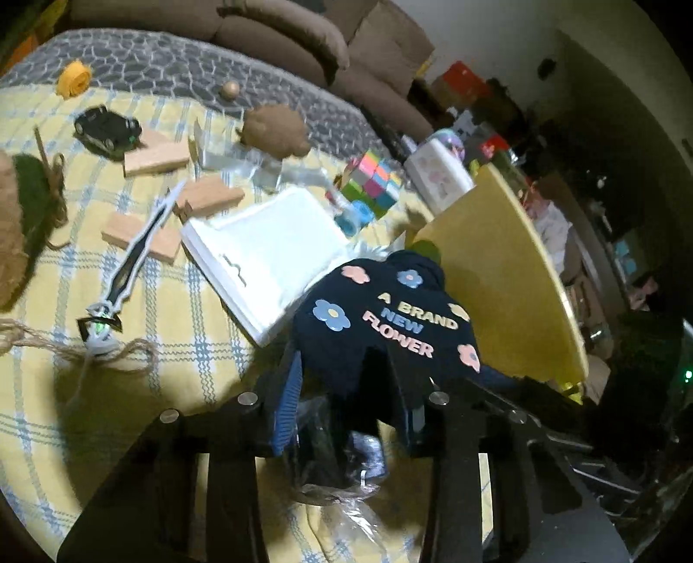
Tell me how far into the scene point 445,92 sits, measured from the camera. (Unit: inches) 66.1
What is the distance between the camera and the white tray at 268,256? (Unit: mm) 174
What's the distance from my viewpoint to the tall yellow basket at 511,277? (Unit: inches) 8.2
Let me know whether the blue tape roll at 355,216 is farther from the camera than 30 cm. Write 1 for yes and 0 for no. 0
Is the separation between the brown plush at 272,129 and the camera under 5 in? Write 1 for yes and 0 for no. 0
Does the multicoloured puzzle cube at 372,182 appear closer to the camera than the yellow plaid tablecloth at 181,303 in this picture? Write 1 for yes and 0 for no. 0
